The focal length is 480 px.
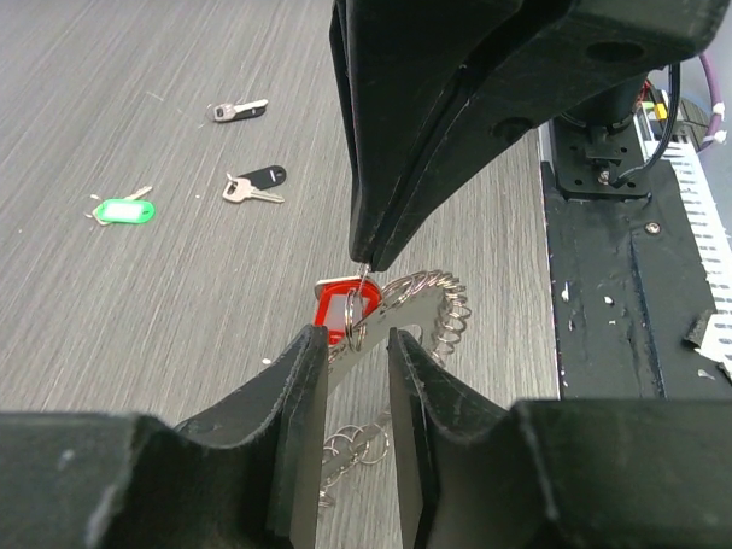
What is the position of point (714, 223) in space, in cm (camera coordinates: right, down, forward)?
(26.1, -3.8, 34.9)

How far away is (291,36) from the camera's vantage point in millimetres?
534

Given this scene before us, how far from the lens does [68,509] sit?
1.19 inches

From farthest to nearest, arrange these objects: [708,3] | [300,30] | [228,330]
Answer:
[300,30] > [228,330] > [708,3]

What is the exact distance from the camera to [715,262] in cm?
33.1

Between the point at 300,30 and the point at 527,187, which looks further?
the point at 300,30

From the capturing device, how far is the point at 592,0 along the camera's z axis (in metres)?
0.060

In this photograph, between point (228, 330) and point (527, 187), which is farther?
point (527, 187)

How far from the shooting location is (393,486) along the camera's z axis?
0.878 feet

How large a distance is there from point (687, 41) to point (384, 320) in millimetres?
128

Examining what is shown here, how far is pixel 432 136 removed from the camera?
105 mm

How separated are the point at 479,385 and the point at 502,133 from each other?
223mm

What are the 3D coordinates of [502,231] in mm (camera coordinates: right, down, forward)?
(104, -33, 361)

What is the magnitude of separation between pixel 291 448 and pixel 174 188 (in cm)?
38.6

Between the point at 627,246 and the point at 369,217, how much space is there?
0.283 metres

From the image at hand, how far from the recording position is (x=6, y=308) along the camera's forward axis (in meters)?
0.356

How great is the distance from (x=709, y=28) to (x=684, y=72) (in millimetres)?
491

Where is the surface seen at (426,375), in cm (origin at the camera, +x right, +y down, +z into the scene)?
(1.2, 2.1, 9.8)

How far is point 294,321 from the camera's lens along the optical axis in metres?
0.332

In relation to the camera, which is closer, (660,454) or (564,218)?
(660,454)

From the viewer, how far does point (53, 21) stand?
0.593 meters

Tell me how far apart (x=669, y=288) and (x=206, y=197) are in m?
0.362

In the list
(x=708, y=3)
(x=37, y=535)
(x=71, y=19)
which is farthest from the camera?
(x=71, y=19)
